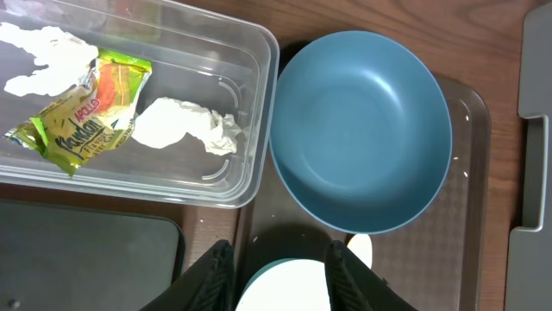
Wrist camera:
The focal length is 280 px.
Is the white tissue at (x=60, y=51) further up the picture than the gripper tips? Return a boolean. True.
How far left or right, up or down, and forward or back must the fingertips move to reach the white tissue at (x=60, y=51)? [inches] Estimate: 7.3 in to the left, 1.9 in up and 7.1 in forward.
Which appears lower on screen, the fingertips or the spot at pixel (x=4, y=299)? The spot at pixel (x=4, y=299) is lower in the image.
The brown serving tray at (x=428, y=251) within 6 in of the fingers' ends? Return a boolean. False
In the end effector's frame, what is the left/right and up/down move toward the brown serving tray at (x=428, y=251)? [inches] The alignment correction needed for the brown serving tray at (x=428, y=251) in gripper coordinates is 7.2 in to the right and 7.2 in down.
